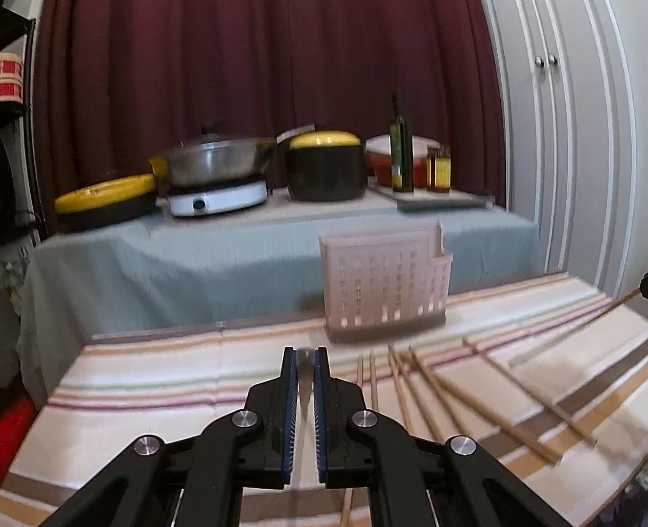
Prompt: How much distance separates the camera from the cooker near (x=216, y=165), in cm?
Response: 63.9 cm.

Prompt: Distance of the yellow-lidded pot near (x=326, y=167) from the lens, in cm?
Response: 74.4 cm.

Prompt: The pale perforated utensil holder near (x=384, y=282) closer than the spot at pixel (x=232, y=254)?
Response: Yep.

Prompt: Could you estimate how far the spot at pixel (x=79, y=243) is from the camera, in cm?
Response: 53.8 cm.

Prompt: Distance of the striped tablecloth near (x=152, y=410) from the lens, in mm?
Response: 306 mm.

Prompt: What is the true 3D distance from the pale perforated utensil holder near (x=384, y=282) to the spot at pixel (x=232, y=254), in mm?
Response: 330 mm.

